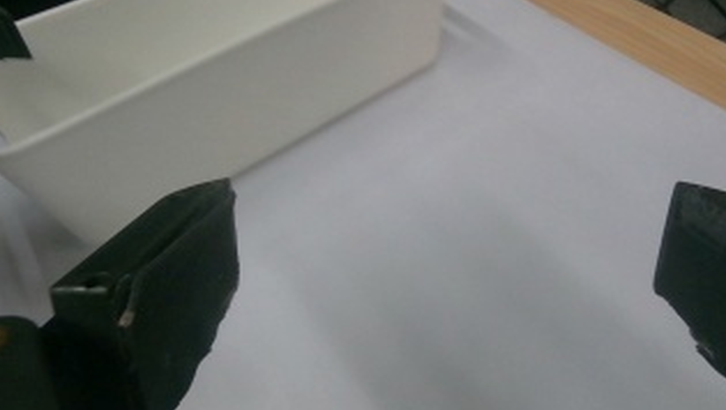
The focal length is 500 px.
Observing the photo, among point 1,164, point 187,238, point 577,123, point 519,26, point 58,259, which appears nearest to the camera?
point 187,238

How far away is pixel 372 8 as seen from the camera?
0.29m

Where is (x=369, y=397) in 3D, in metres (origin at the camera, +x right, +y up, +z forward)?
(0.004, -0.090, 0.240)

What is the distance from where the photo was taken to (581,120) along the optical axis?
0.33m

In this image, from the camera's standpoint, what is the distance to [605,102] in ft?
1.09

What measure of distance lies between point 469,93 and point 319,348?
0.665 ft

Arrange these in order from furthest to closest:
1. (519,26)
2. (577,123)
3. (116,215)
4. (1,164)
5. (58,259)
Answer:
(519,26), (577,123), (58,259), (116,215), (1,164)

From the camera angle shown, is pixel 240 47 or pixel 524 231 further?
pixel 524 231

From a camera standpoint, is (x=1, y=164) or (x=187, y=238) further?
(x=1, y=164)

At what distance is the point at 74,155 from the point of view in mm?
238

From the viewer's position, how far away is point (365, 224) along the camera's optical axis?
296mm

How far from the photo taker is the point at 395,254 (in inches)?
11.12

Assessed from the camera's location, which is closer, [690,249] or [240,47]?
[690,249]

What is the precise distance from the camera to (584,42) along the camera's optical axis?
1.211 ft

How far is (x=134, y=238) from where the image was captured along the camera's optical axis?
0.236 feet

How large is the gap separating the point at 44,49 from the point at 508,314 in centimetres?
29.4

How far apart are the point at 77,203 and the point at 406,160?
18.4 centimetres

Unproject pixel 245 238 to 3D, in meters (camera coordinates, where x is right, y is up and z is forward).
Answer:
(-0.068, -0.019, 0.298)

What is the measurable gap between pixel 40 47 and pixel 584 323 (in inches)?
13.00

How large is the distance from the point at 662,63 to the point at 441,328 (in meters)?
0.29

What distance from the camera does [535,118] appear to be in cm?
33.0

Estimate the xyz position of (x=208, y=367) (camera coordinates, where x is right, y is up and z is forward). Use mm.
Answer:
(-76, -80, 257)

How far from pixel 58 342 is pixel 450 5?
1.340 feet
